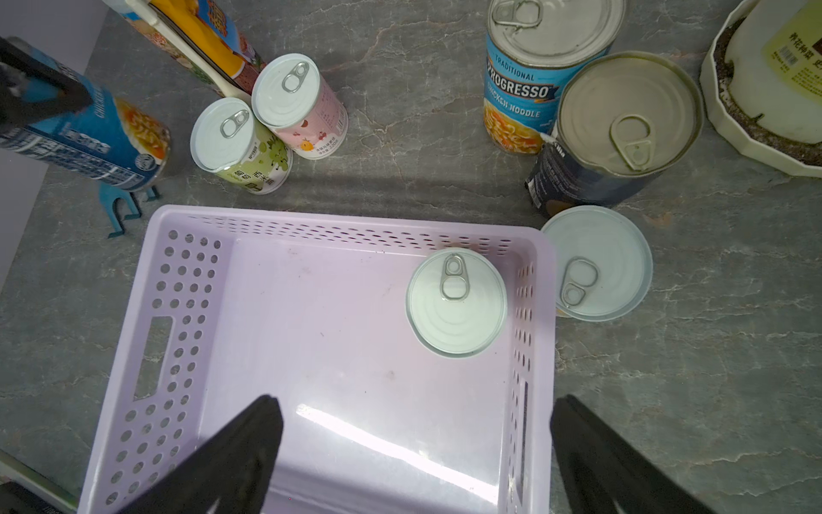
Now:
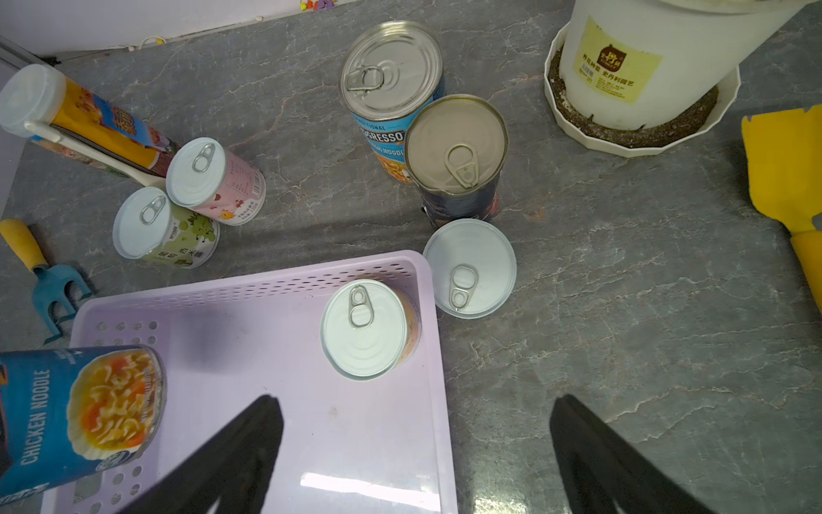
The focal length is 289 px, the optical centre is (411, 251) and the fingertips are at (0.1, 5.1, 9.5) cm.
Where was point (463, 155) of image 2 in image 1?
[635, 129]
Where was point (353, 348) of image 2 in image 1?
[439, 319]
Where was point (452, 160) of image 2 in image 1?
[620, 132]
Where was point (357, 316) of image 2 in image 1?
[450, 287]
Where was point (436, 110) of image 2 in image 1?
[609, 67]
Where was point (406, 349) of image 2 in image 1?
[496, 335]
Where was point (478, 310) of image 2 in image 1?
[595, 313]
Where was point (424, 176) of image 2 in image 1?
[578, 145]
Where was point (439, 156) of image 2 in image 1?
[603, 124]
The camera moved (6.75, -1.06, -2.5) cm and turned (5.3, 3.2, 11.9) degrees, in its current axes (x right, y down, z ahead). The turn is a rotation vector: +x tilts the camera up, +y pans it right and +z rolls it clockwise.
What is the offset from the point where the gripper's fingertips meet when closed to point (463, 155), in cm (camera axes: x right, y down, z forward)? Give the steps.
Same point in image 1: (635, 129)
Lens distortion: small
With the camera's turn undone = (635, 129) rotated by (-5.3, -3.2, -11.9) degrees = (578, 125)
Parallax in x = 578 − 463 = 115 px
Pixels from centre = 578 − 411 = 167 px
Depth = (focal length × move right − pixels from centre × move ahead) ÷ parallax = (289 × 6.75 − 167 × (-2.5)) ÷ 115 = (1950.75 − (-417.5)) ÷ 115 = 2368.25 ÷ 115 = 20.6 cm
Right of the camera ≈ 3.6 cm
Down from the camera ≈ -6.4 cm
Offset = (right, down, depth) − fingertips = (3.6, -6.4, 20.6) − (0.1, 5.1, 9.5) = (3.5, -11.5, 11.1) cm
Between the fingers? no
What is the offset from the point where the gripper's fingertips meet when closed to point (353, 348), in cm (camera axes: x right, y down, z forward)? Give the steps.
Same point in image 1: (439, 319)
Lens distortion: small
With the camera's turn undone = (439, 319) rotated by (-5.3, -3.2, -11.9) degrees = (440, 342)
Parallax in x = 440 − 353 = 87 px
Pixels from centre = 440 − 411 = 29 px
Depth = (focal length × move right − pixels from centre × move ahead) ÷ parallax = (289 × 6.75 − 29 × (-2.5)) ÷ 87 = (1950.75 − (-72.5)) ÷ 87 = 2023.25 ÷ 87 = 23.3 cm
Right of the camera ≈ -4.7 cm
Down from the camera ≈ 7.3 cm
Offset = (right, down, depth) − fingertips = (-4.7, 7.3, 23.3) − (0.1, 5.1, 9.5) = (-4.8, 2.2, 13.8) cm
Between the fingers? no
